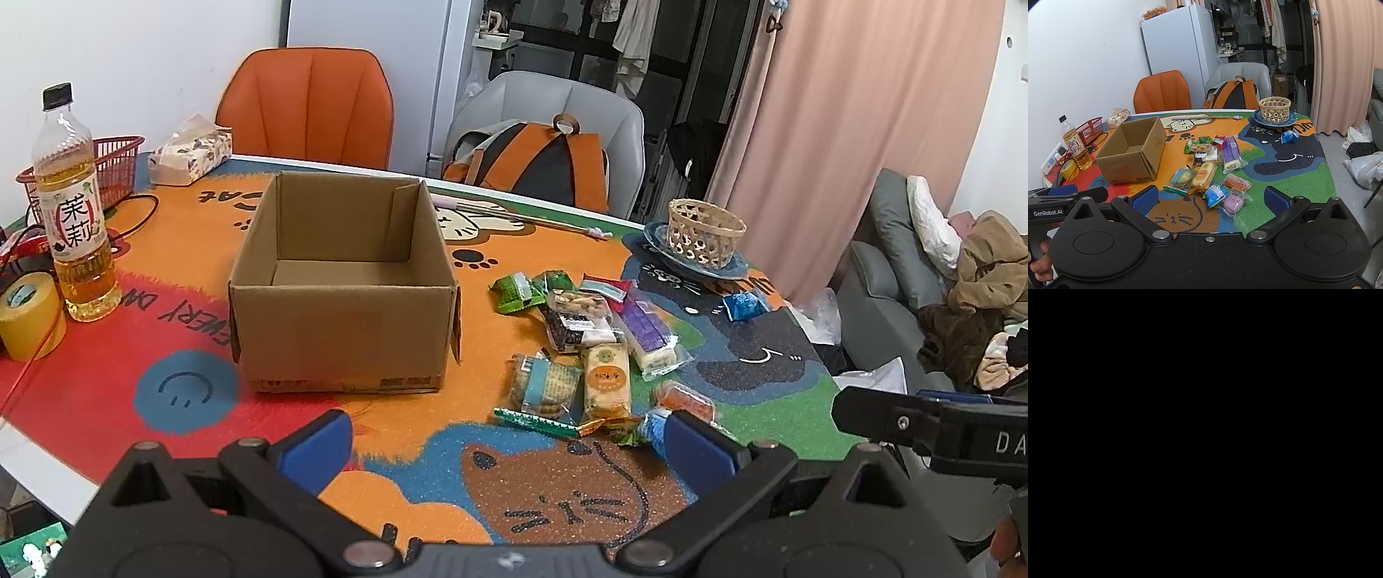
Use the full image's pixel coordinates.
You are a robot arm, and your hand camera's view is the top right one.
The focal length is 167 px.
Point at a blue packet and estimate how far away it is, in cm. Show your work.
Location: (1214, 194)
Edges: (1207, 202), (1223, 186)
Span in pixels = sqrt((1223 - 1207)^2 + (202 - 186)^2) = 23 px
True span: about 4.5 cm
Depth = focal length * true span / span in pixels = 167 * 4.5 / 23 = 32.7 cm
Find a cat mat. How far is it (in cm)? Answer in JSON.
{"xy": [1283, 178], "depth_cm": 36.0}
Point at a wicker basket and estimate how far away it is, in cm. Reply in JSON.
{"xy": [1274, 109], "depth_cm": 49.8}
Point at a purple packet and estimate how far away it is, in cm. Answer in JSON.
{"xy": [1233, 203], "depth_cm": 30.1}
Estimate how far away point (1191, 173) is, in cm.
39.9
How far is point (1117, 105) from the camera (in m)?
1.097
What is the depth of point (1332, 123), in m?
1.529
